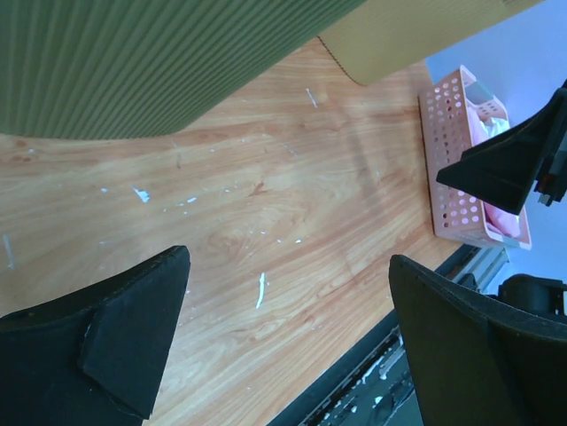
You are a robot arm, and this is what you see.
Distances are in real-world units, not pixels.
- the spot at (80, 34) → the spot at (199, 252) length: 19cm
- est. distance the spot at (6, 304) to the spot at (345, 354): 31cm
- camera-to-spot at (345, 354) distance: 39cm
